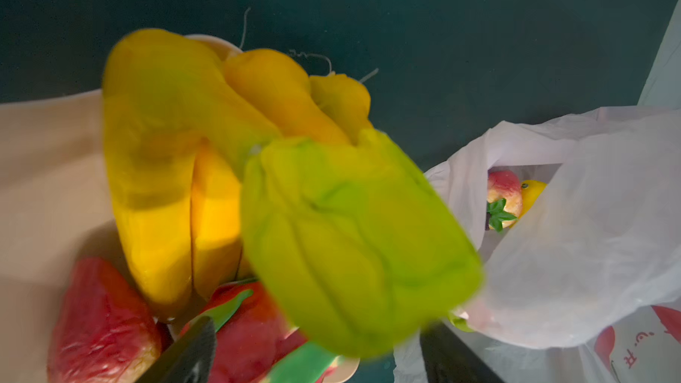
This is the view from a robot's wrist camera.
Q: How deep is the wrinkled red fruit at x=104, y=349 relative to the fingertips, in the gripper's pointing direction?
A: 0.016 meters
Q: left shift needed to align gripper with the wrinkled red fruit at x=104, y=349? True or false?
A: true
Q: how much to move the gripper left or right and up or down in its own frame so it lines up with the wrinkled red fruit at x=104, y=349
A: 0.105 meters to the left, 0.032 meters down
